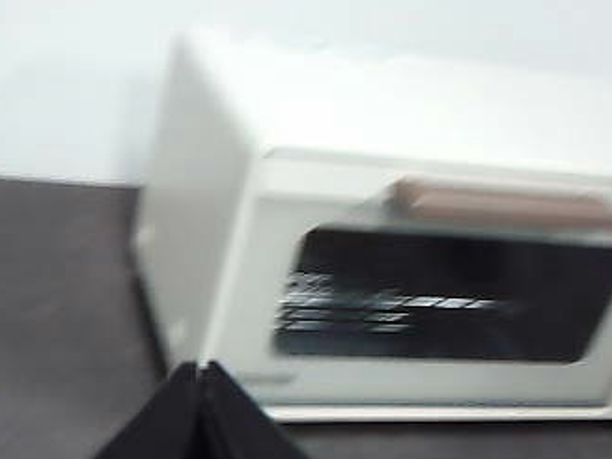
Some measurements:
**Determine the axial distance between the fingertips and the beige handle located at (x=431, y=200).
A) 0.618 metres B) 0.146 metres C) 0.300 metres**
C)

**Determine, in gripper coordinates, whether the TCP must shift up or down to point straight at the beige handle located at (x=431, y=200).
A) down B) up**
A)

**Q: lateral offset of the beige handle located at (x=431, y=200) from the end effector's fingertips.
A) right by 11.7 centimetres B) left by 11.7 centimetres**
A)

